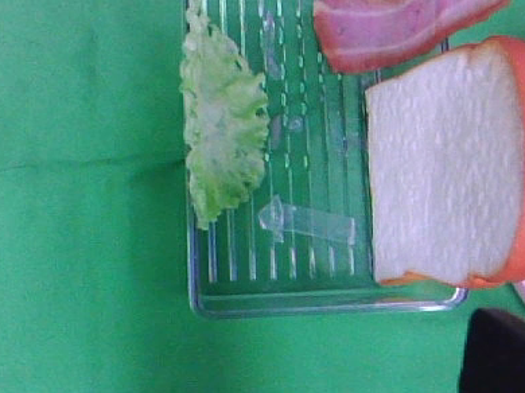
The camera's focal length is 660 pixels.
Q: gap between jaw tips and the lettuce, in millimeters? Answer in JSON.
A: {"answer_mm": 249}
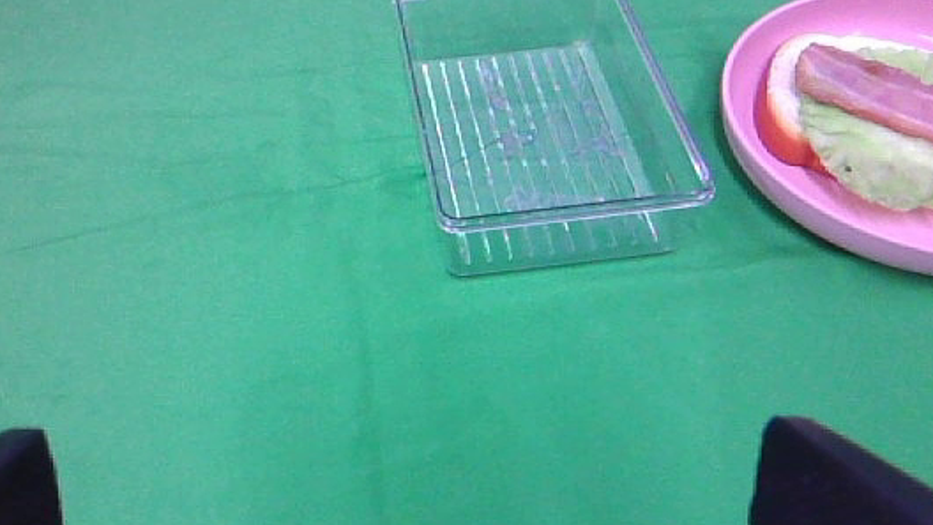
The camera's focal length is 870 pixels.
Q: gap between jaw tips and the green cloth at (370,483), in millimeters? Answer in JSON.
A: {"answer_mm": 267}
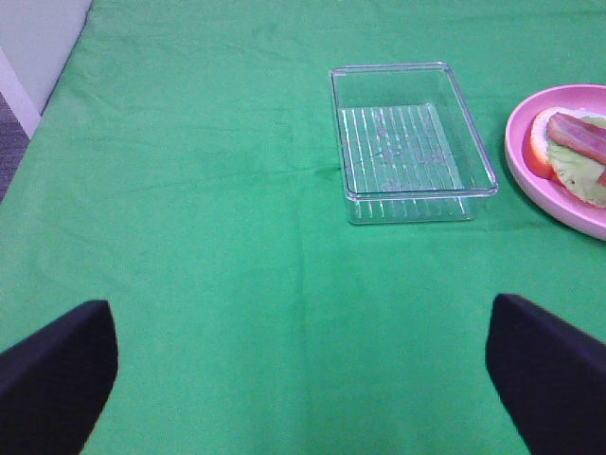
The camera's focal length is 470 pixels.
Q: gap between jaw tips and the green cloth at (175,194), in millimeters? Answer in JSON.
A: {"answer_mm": 376}
